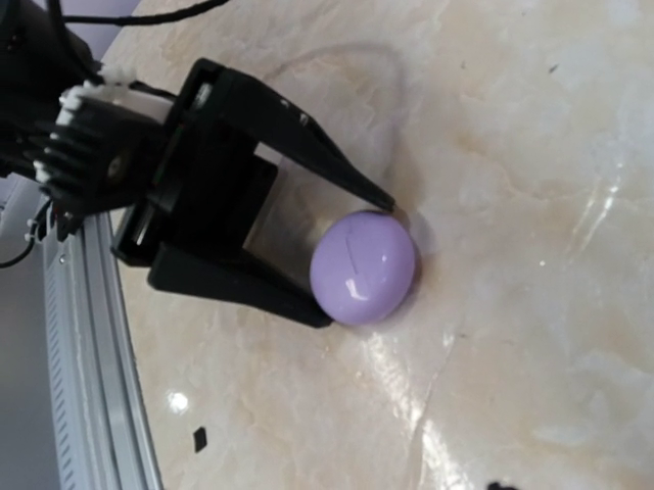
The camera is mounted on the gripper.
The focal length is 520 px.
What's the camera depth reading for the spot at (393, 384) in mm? 205 millimeters
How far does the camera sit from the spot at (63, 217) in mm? 503 millimeters
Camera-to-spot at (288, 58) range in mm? 331 millimeters
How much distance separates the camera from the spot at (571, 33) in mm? 196 millimeters
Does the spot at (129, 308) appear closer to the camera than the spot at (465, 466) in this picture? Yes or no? no
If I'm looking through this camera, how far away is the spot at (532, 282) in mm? 179 millimeters
